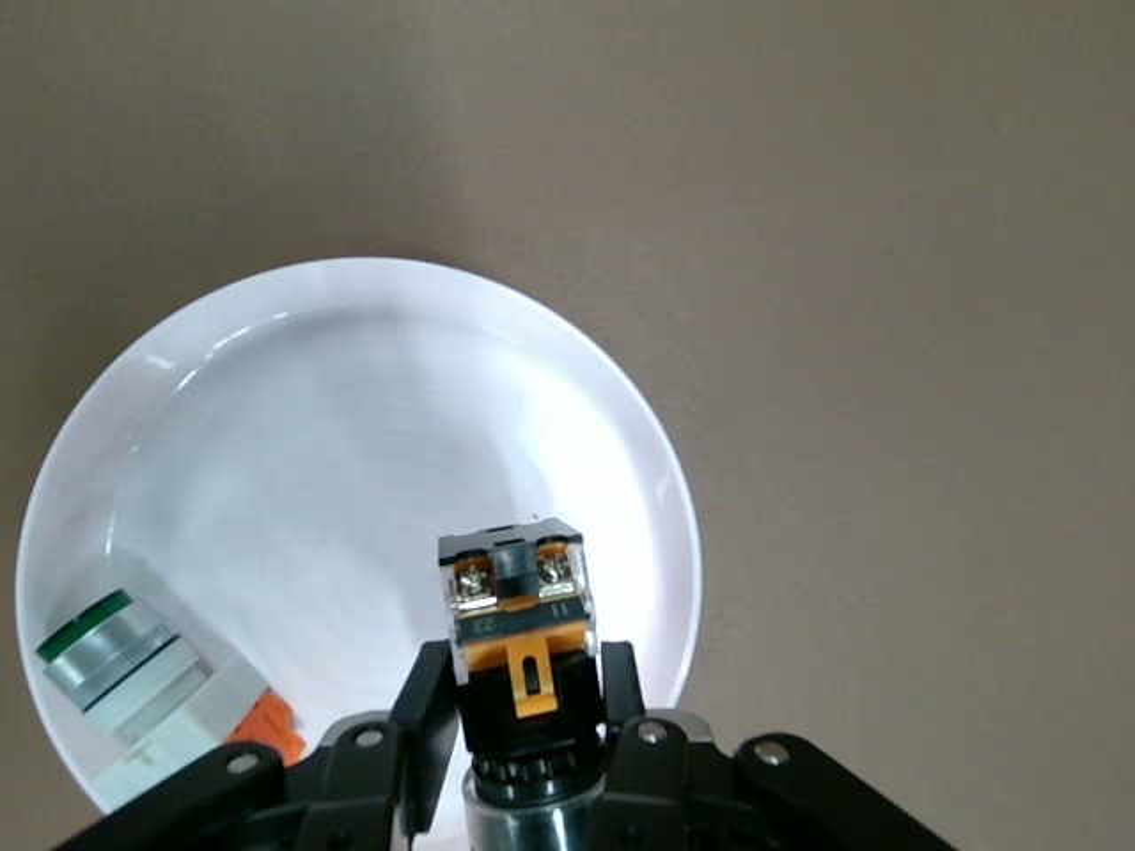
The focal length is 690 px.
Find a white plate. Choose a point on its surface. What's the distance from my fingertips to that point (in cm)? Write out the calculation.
Where the fingertips would meet: at (526, 678), depth ≈ 16.4 cm
White plate: at (261, 474), depth ≈ 19.5 cm
Forward = object depth - fingertip depth = 19.5 - 16.4 = 3.1 cm
Right of the fingertips ≈ -7.8 cm
Down from the fingertips ≈ -4.7 cm
Distance = √(forward² + right² + down²) = √(3.1² + (-7.8)² + (-4.7)²) = 9.6 cm
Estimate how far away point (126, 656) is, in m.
0.175
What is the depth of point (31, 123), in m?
0.187
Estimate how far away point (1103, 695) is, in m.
0.241
